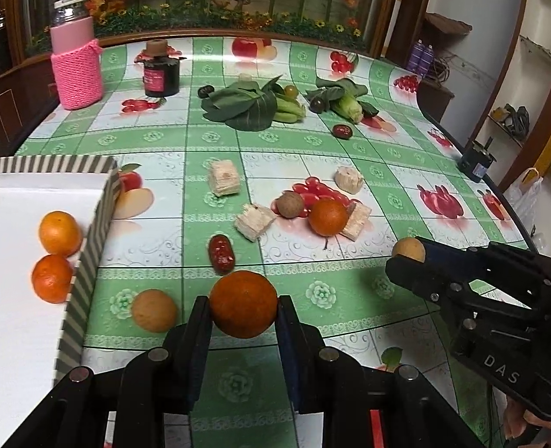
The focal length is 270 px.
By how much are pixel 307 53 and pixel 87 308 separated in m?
0.562

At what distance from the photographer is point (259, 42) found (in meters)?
0.442

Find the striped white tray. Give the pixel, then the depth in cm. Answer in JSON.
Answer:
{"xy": [90, 262], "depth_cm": 13.8}

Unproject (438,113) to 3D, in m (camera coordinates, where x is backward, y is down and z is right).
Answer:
(-1.373, -0.693, 1.049)

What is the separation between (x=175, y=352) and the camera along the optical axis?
0.077 m

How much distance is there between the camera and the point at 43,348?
0.105m

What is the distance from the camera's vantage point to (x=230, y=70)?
447 millimetres

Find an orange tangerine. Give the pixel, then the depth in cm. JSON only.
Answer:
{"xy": [243, 303], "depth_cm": 10.5}

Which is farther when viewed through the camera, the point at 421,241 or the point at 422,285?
the point at 421,241

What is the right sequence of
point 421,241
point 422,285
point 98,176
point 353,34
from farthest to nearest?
1. point 353,34
2. point 98,176
3. point 421,241
4. point 422,285

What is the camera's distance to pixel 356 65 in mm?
503

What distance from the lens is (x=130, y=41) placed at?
0.781 metres

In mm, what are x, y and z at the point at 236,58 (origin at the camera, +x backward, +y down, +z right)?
(-452, -327, -68)

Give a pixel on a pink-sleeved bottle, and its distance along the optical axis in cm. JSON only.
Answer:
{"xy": [76, 72], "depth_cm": 25.7}

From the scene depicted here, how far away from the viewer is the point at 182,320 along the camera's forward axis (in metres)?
0.151

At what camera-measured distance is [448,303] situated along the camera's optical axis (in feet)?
0.359

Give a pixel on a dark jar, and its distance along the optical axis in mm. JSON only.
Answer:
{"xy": [160, 74], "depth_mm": 319}

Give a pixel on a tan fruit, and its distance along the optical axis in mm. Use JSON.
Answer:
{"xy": [154, 311], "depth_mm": 129}

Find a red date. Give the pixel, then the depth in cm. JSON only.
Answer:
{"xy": [221, 252], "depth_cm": 17.2}

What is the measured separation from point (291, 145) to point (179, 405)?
0.946 ft

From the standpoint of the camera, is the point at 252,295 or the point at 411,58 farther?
the point at 411,58

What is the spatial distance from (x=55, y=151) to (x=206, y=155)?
0.192m

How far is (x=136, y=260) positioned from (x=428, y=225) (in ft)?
0.949
